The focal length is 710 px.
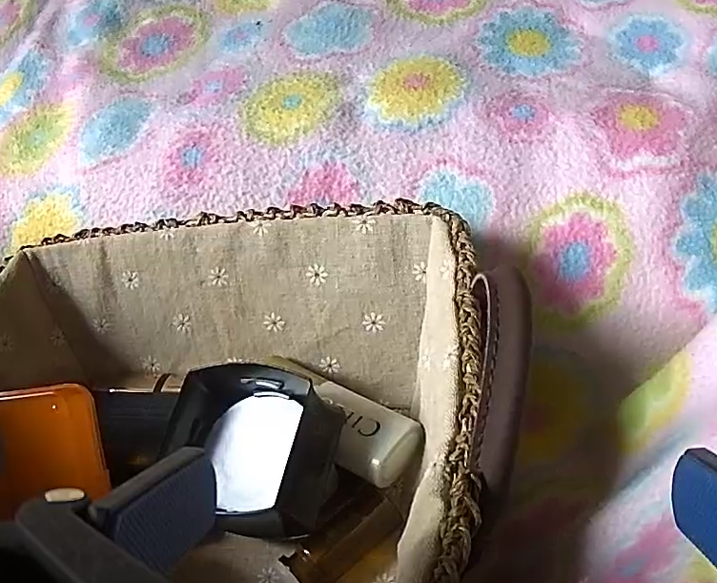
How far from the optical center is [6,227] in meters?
0.351

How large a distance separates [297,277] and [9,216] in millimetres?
173

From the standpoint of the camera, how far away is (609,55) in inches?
14.40

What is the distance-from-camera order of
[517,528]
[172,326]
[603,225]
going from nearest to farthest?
[517,528]
[603,225]
[172,326]

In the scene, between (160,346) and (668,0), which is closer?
(160,346)

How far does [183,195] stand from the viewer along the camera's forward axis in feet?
1.092

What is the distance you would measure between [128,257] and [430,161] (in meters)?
0.146

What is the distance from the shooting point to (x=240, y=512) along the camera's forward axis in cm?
25.9

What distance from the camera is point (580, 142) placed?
1.014ft

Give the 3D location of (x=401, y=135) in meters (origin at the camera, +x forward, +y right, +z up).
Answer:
(0.330, 0.020, 0.073)

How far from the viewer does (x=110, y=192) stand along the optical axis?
1.117 feet

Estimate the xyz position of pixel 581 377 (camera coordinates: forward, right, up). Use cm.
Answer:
(27.2, 8.7, -3.4)

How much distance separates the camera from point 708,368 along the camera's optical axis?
0.707 ft

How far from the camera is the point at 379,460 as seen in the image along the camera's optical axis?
268 mm

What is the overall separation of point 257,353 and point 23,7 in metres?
0.350

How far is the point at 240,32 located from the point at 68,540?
393 millimetres

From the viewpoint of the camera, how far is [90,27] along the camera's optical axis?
17.09 inches

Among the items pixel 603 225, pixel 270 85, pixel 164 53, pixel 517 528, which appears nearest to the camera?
pixel 517 528

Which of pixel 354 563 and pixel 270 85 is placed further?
pixel 270 85

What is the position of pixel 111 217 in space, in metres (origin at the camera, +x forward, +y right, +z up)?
(0.337, -0.123, 0.036)

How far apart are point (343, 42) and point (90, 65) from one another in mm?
161

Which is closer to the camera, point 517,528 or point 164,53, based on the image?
point 517,528

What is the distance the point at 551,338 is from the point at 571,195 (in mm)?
66
